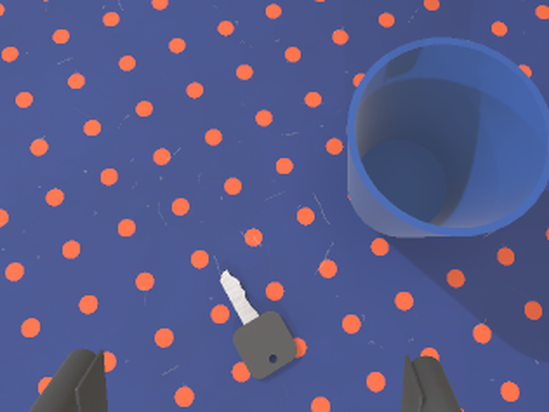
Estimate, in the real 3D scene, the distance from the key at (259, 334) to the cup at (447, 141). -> 134 mm.
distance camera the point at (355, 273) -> 278 mm.
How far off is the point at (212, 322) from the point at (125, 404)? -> 55 mm.
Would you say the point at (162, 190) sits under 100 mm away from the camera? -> No.
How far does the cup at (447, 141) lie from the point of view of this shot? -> 268 mm.
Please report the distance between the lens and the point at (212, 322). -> 274 mm.
